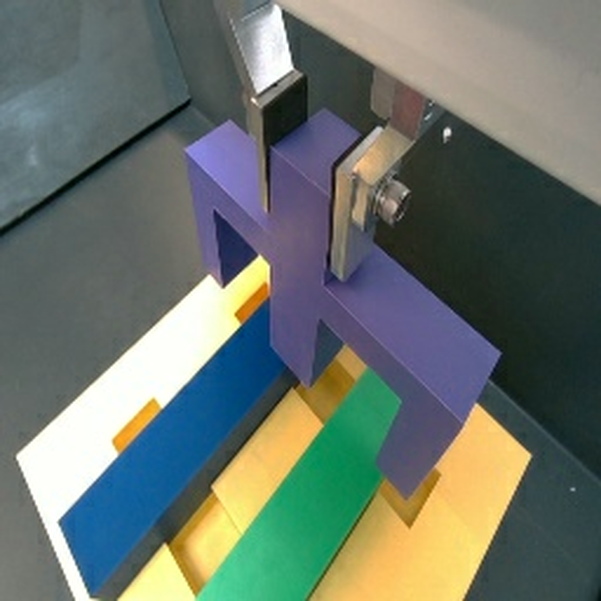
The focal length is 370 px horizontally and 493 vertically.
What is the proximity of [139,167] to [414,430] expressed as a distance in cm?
39.3

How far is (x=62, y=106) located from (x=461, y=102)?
46.5cm

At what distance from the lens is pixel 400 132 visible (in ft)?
0.36

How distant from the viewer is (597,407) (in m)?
0.26

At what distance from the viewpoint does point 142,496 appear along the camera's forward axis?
19.3cm

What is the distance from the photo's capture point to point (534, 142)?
0.06 m

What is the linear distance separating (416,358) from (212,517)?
16.8cm

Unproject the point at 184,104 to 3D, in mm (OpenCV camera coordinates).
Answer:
(-143, -192, 477)

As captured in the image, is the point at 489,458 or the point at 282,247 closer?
the point at 282,247

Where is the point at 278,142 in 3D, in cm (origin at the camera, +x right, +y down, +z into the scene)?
(-0.6, -4.5, 13.9)

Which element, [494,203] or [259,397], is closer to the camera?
[259,397]

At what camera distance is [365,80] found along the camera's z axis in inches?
11.52

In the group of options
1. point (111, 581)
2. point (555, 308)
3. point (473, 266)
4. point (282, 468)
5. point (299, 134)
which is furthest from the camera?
point (473, 266)

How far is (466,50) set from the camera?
0.213 feet

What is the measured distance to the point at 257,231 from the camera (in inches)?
6.66

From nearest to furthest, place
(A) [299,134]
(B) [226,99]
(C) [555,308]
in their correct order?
(A) [299,134] → (C) [555,308] → (B) [226,99]

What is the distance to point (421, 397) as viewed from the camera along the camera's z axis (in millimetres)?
133

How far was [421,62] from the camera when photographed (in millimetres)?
72

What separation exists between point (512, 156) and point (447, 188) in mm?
50

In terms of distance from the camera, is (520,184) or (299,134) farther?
(520,184)

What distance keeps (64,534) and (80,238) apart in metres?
0.26

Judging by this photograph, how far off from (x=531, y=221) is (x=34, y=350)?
406 millimetres

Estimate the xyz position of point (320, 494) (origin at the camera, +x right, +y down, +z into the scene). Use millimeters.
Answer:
(14, 77, 193)
